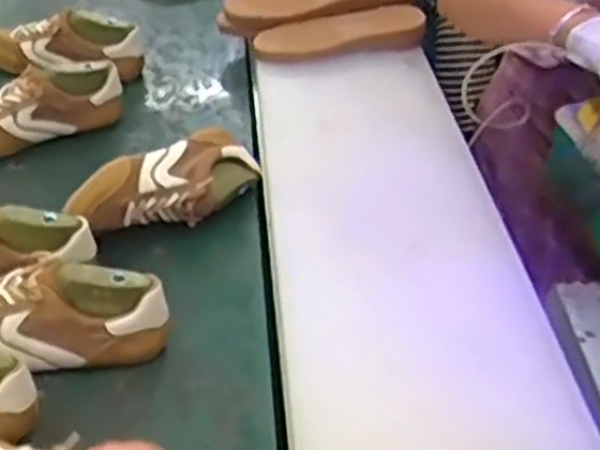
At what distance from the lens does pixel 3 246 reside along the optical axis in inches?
31.30

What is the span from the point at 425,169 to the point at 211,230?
9.91 inches

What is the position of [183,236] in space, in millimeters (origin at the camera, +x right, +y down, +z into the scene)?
(-131, 13, 939)

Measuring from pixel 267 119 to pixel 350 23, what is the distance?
208 mm

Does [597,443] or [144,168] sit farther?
[144,168]

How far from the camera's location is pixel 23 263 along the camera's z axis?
2.644 ft

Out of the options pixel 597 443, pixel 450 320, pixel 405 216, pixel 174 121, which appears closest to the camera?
pixel 597 443

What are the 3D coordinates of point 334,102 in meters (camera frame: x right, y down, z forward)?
(0.042, -0.155, 1.077)

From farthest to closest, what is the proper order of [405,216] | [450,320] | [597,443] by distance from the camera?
1. [405,216]
2. [450,320]
3. [597,443]

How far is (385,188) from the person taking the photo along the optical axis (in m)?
0.953

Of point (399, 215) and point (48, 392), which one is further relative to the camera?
point (399, 215)

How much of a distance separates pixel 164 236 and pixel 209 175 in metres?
0.088

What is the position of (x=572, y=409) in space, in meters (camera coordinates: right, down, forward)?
(0.223, 0.153, 0.732)

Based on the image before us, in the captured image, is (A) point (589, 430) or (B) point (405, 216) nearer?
(A) point (589, 430)

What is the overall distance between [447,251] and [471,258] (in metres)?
0.024

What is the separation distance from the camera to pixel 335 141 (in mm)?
1021

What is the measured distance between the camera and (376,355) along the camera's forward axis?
769 mm

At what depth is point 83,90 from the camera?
1.072 meters

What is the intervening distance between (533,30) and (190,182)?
0.432m

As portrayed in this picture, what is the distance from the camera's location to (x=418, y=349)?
77.0 cm

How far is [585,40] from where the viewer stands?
0.902 m

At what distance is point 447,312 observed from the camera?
0.792m
